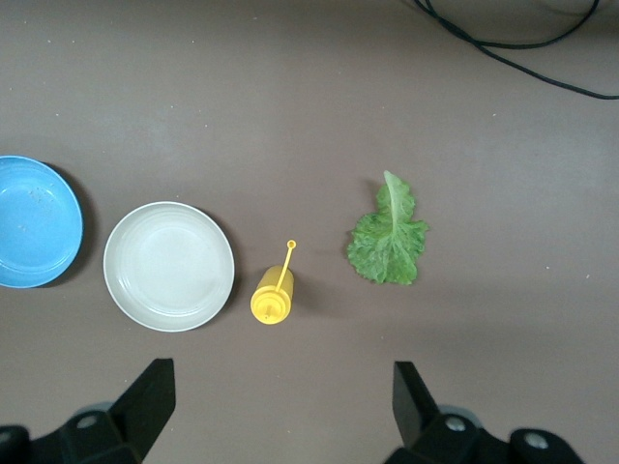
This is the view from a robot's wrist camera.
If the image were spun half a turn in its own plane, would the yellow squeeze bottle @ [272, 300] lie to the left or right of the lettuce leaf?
right

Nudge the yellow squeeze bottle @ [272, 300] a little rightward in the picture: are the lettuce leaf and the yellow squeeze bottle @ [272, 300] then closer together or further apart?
closer together

